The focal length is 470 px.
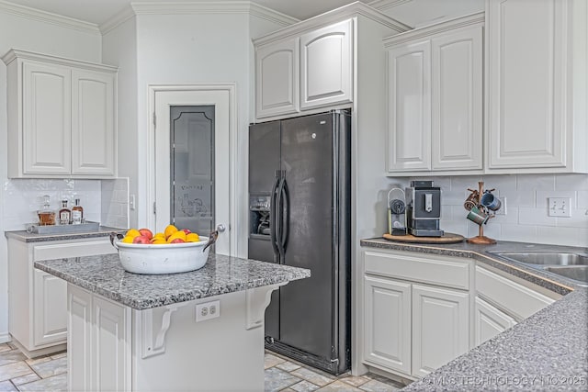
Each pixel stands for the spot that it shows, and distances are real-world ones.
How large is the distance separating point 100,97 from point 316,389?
2942 millimetres

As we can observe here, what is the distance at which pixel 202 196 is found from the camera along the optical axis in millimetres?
3797

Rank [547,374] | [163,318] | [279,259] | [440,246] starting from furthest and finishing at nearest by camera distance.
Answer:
[279,259], [440,246], [163,318], [547,374]

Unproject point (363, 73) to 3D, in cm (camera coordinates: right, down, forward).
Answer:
(46, -81, 310)

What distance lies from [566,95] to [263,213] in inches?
83.8

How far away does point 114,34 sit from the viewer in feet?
13.4

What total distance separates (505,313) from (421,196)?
100 centimetres

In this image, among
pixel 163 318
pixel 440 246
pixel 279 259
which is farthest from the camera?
pixel 279 259

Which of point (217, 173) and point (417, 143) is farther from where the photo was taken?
point (217, 173)

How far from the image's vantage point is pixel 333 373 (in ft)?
10.1

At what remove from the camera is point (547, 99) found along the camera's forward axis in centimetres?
252

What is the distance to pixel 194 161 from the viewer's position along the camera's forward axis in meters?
3.80

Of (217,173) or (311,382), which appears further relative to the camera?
(217,173)

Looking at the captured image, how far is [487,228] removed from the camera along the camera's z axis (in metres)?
3.13

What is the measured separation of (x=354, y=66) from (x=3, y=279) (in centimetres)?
322

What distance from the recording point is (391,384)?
2975mm

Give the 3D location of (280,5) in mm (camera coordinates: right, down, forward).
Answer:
(-108, -1544, 3779)

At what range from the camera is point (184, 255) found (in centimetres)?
189

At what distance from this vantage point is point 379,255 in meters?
2.98

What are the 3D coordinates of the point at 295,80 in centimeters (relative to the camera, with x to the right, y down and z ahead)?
(1, -85, 346)

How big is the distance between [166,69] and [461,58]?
88.7 inches

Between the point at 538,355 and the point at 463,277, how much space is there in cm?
180
